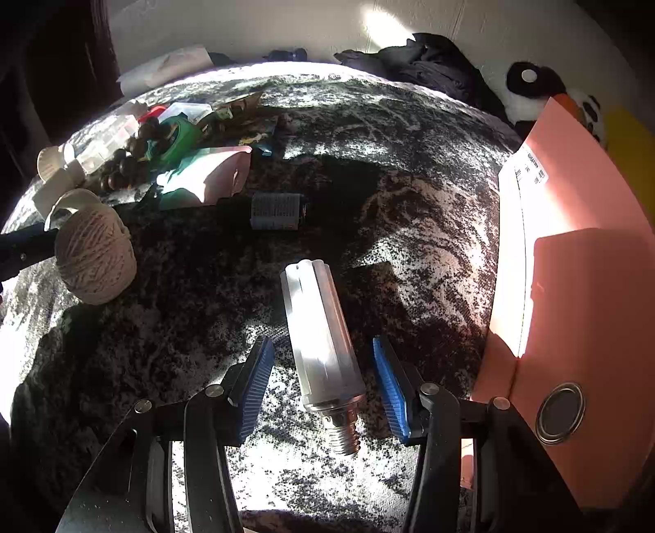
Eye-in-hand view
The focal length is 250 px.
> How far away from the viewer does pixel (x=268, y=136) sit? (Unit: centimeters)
21.3cm.
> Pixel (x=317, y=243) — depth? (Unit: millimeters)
Pixel (x=317, y=243) sits about 169mm away.
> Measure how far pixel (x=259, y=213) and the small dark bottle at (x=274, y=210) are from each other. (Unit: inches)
Close to 0.4in.
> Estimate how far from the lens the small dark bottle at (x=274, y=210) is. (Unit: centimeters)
15.8cm from the camera.
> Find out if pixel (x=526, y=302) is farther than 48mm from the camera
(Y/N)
Y
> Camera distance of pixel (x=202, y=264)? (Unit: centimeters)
15.6cm from the camera.
